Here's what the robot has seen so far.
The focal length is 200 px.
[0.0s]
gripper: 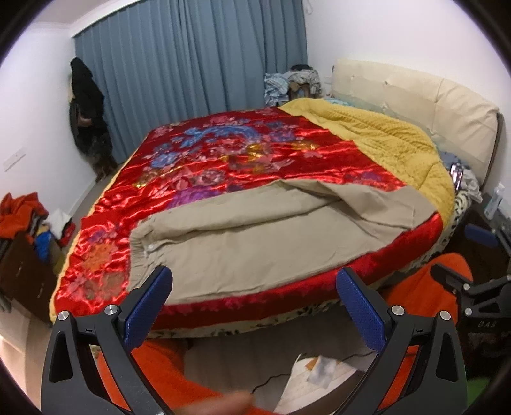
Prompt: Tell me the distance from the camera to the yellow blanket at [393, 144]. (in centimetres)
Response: 75.7

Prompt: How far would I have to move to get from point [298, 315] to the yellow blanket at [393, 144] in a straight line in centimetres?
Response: 89.6

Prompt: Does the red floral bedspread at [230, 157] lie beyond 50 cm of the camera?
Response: yes

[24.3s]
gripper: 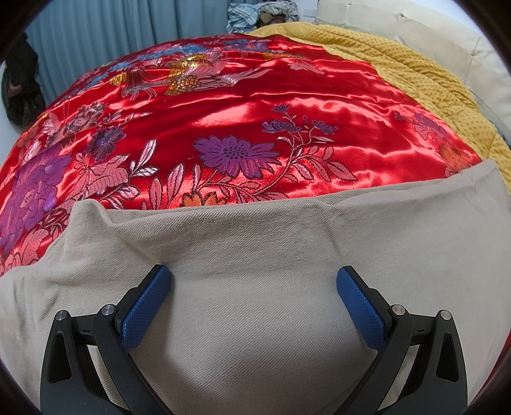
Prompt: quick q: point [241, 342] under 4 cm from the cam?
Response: no

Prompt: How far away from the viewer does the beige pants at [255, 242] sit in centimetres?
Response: 10.3

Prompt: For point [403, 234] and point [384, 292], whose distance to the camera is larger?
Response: point [403, 234]

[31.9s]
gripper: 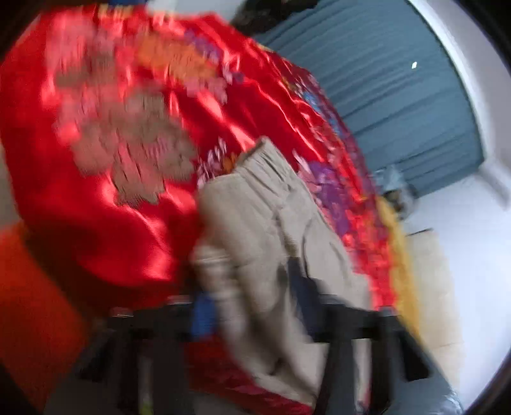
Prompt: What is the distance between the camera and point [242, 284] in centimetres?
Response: 11.0

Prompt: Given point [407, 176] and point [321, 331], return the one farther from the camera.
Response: point [407, 176]

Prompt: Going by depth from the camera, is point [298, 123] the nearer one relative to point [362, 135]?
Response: yes

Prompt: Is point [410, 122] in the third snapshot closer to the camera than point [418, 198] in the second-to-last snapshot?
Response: no

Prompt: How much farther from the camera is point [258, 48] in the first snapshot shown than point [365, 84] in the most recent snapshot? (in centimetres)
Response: 33.7

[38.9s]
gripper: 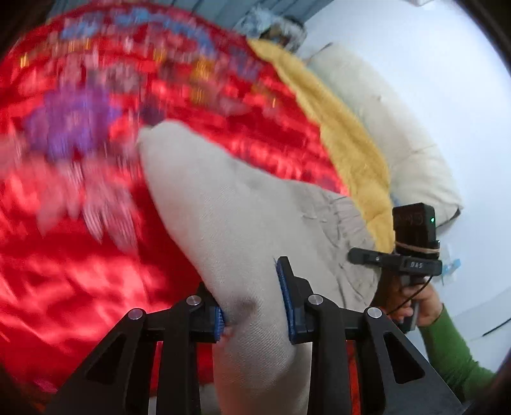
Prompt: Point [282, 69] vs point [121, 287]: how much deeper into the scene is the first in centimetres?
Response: 83.4

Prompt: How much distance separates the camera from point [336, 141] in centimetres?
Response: 79.2

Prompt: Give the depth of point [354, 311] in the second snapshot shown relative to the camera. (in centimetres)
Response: 7.7

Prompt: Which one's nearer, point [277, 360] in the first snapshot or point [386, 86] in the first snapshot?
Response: point [277, 360] in the first snapshot

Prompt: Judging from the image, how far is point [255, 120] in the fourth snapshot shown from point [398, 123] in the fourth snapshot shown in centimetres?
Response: 96.5

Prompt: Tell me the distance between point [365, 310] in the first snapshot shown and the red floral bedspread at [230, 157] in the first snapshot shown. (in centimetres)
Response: 77.0

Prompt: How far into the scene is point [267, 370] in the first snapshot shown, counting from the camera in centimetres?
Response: 53.9

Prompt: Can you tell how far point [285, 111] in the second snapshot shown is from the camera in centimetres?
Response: 17.9

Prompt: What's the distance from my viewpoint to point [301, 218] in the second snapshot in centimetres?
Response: 10.6

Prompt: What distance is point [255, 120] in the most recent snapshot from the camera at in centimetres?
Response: 47.4

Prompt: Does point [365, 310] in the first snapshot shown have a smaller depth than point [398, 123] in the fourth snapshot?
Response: yes

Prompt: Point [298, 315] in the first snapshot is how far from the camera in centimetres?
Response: 47.8

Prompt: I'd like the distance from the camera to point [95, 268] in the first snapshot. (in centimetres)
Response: 40.1

